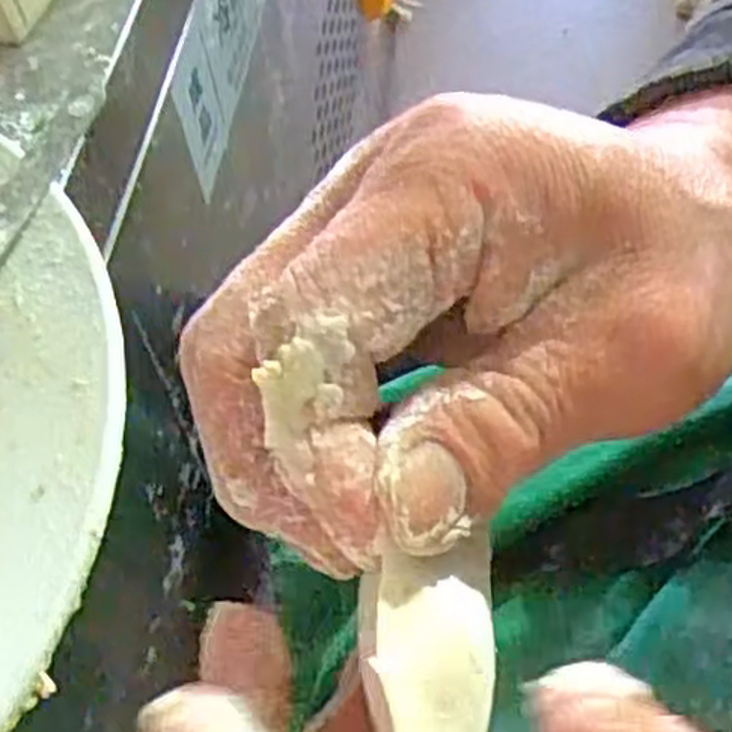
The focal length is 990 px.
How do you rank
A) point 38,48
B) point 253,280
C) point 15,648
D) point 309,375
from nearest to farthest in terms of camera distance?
point 309,375
point 253,280
point 15,648
point 38,48

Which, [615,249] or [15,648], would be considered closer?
[615,249]

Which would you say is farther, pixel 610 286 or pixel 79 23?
pixel 79 23

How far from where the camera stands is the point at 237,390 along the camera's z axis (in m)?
0.181

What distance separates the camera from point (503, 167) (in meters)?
0.167

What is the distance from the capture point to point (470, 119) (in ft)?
0.563

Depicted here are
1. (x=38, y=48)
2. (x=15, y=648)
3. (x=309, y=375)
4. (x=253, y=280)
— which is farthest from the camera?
(x=38, y=48)

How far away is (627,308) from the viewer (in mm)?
171

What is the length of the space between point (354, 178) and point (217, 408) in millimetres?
50

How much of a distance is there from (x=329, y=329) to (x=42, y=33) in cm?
28.5

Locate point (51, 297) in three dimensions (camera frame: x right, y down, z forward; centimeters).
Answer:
(-9.1, -2.0, 28.6)

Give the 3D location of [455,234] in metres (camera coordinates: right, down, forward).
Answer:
(0.015, -0.022, 0.165)

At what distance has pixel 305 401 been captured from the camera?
163 millimetres

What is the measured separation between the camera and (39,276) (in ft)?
0.956

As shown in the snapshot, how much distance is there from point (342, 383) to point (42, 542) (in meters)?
0.121

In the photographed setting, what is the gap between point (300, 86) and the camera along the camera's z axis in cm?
83.6

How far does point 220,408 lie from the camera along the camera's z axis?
0.596ft

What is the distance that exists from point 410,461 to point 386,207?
4.3 cm

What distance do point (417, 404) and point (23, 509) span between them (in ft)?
0.435

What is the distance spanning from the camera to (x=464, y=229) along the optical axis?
6.49 inches

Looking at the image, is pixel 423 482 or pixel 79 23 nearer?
pixel 423 482

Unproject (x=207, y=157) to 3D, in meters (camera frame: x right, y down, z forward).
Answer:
(-0.085, -0.112, 0.528)

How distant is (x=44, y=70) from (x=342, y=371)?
0.267 meters
